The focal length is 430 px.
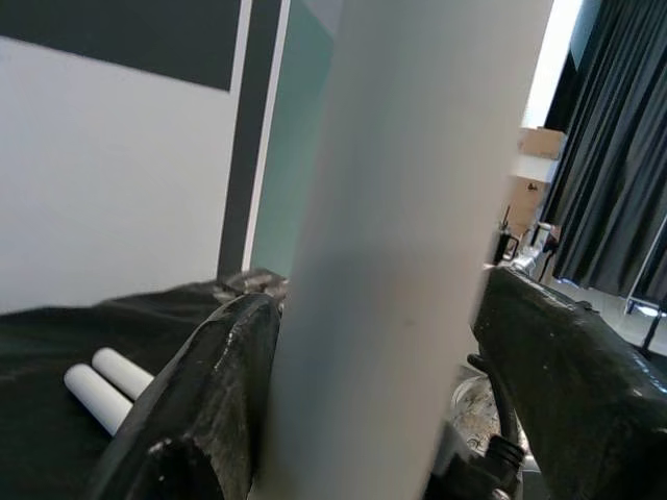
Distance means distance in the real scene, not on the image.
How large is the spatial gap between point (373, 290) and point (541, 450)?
0.132 ft

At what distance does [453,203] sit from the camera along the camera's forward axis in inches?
2.44

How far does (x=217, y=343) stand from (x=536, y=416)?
5.5 centimetres

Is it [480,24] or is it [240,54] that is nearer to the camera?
[480,24]

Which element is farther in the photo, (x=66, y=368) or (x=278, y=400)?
(x=66, y=368)

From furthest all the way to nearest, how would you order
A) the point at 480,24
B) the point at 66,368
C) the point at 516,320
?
1. the point at 66,368
2. the point at 516,320
3. the point at 480,24

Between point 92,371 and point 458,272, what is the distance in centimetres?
49.3

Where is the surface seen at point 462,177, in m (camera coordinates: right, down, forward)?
(0.018, -0.010, 0.061)

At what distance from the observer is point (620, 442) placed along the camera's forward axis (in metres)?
0.056

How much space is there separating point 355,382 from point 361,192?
0.098 ft

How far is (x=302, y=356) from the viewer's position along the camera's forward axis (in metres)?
0.068

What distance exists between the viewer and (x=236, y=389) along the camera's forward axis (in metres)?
0.068

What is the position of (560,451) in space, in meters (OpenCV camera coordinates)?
(0.035, 0.031, 0.066)

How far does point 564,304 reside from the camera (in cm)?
7.4

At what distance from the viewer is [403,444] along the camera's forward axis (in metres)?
0.070

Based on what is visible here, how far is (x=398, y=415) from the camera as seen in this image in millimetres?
68

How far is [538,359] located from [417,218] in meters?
0.033

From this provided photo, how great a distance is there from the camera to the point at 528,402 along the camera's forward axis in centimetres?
7.4

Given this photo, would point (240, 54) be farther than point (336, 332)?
Yes

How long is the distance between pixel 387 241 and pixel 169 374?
40mm

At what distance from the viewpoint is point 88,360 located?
0.492 meters

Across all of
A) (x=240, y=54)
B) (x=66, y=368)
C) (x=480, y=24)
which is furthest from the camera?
(x=240, y=54)

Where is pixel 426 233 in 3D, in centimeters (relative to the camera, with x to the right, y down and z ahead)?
(1.4, -0.2, 6.5)
